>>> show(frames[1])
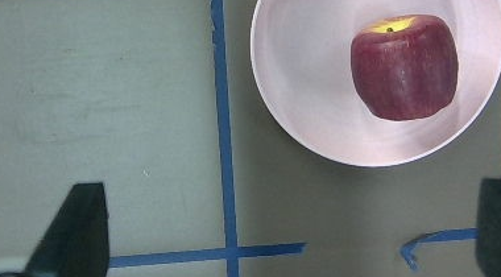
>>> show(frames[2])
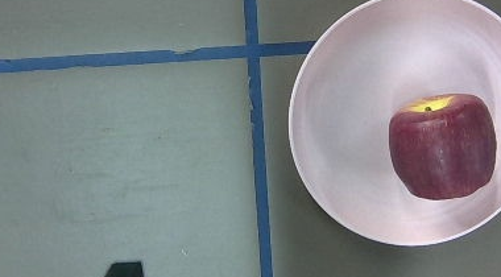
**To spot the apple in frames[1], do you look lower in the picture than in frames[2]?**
No

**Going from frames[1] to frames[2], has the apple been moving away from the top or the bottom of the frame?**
The top

